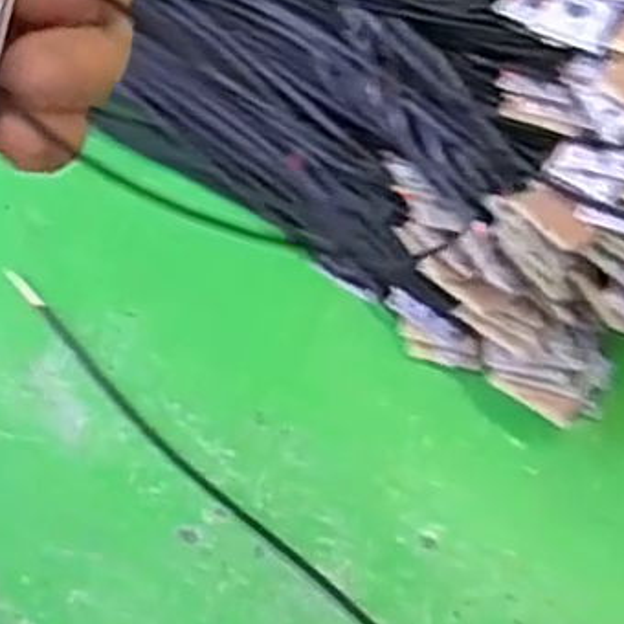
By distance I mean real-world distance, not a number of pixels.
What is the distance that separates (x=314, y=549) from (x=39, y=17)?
0.744 ft

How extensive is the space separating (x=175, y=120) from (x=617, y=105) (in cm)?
15.9

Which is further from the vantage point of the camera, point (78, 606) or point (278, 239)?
point (278, 239)

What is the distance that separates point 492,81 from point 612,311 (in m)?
0.094

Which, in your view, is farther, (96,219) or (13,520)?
(96,219)

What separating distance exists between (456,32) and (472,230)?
3.22 inches

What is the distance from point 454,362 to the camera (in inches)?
16.58

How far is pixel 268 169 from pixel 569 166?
0.350 feet

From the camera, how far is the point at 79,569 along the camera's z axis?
1.284 feet

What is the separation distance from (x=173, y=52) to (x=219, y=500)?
0.557 ft

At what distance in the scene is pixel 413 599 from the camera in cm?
39.5

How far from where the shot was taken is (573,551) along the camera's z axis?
40.6cm

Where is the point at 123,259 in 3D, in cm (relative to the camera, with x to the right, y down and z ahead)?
(-6.9, -1.9, 43.2)

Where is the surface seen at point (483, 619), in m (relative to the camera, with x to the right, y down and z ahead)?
(0.052, 0.094, 0.394)

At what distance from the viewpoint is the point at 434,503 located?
16.00 inches

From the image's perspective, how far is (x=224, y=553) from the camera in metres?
0.396

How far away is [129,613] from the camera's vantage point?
0.387 metres

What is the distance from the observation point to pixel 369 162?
0.431 m

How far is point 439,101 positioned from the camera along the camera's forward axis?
0.432 metres

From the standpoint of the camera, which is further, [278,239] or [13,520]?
[278,239]

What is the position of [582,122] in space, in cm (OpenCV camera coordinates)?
(9.3, -6.6, 41.6)
